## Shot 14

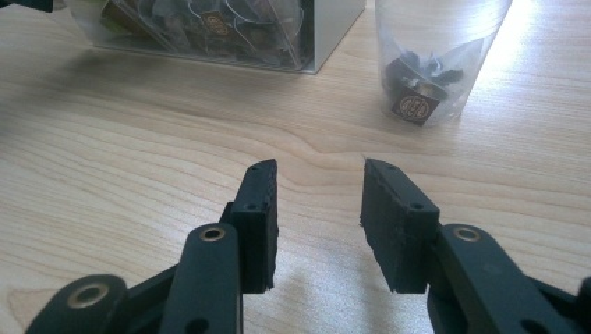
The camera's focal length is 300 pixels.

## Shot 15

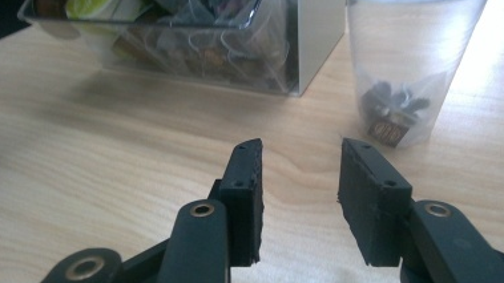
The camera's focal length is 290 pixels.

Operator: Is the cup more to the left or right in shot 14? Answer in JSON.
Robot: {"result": "right"}
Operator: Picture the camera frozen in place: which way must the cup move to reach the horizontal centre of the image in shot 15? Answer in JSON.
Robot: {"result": "left"}
